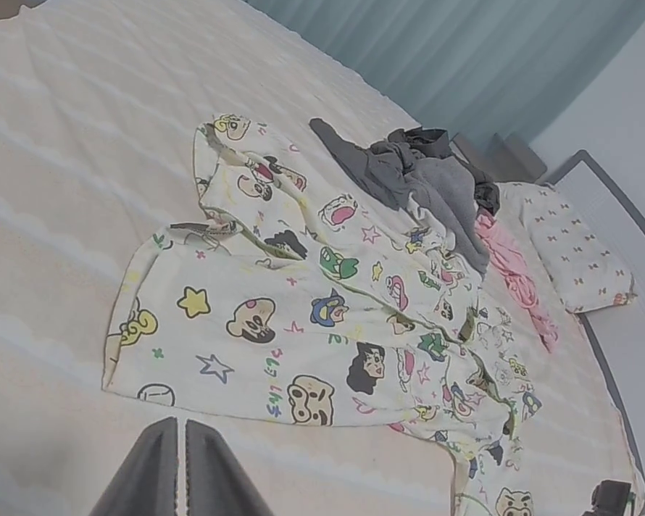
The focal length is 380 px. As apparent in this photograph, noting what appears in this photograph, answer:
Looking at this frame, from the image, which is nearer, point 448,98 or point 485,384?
point 485,384

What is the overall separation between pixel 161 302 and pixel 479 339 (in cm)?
51.8

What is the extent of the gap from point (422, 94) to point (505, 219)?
0.76 metres

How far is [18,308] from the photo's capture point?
0.544 feet

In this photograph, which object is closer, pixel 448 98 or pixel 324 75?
pixel 324 75

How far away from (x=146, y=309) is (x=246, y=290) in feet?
0.27

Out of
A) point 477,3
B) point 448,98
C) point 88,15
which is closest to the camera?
point 88,15

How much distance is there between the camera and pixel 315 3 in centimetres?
138.8

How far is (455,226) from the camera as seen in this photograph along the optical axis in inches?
27.83

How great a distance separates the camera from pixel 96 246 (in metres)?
0.23

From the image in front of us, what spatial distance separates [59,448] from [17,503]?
35 mm

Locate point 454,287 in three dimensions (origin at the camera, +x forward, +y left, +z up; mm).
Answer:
(596, -202, -45)

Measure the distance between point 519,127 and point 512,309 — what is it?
1642mm

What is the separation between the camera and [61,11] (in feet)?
1.29

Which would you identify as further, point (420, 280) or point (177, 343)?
point (420, 280)

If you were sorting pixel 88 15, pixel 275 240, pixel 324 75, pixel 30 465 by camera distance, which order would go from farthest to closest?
pixel 324 75 > pixel 88 15 > pixel 275 240 > pixel 30 465

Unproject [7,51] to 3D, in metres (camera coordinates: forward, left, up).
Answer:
(0.269, 0.321, 0.230)

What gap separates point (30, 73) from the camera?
274 millimetres

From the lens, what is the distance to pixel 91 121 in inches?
11.78

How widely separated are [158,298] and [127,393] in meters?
0.07

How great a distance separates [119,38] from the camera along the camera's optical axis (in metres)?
0.44

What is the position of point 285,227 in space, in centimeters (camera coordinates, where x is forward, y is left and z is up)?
(39.0, 3.7, 3.1)

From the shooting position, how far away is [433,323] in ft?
1.64
